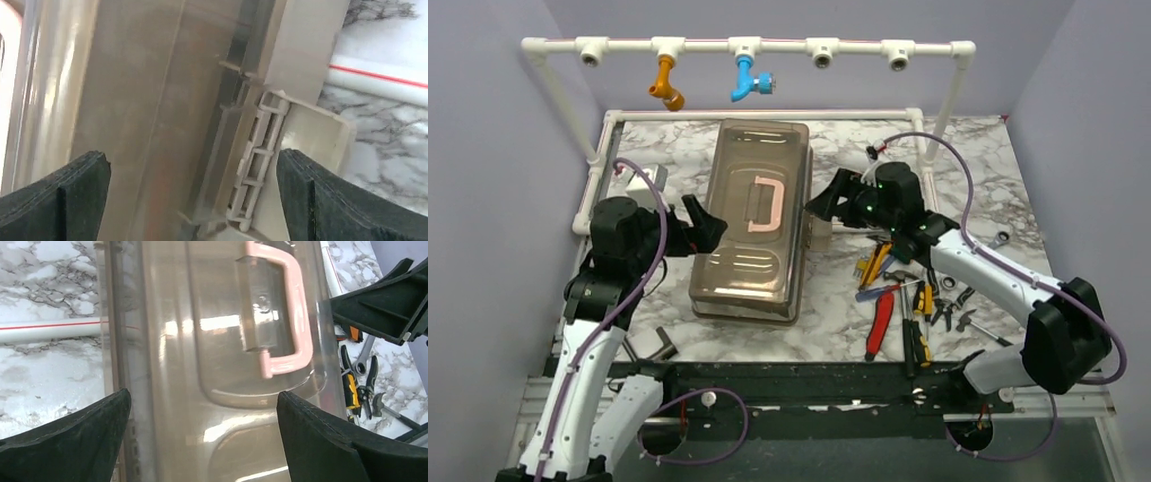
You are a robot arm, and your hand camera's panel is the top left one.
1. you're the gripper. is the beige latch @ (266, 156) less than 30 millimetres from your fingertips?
no
